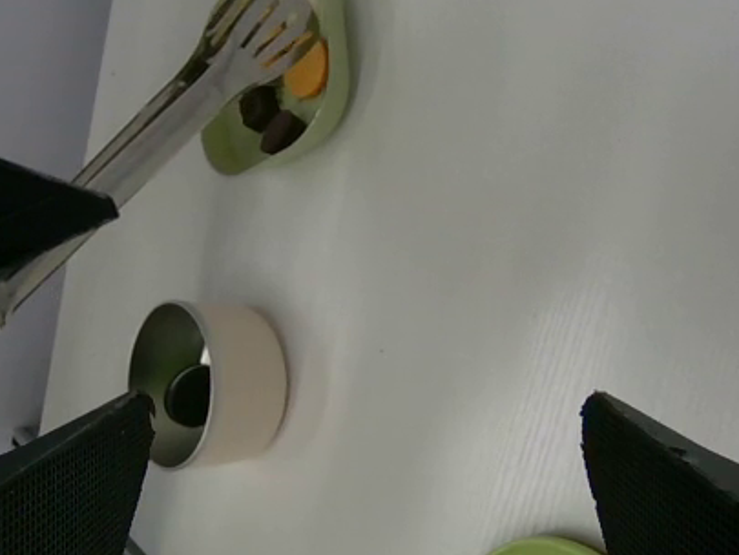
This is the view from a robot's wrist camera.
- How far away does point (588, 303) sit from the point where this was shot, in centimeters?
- About 33.9 cm.
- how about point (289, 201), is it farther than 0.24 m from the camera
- Yes.
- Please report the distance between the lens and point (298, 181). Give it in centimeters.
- About 50.2 cm.
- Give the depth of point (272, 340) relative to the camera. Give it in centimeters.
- About 49.1 cm.
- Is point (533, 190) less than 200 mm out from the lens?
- No.
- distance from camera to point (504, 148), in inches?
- About 15.1 in.
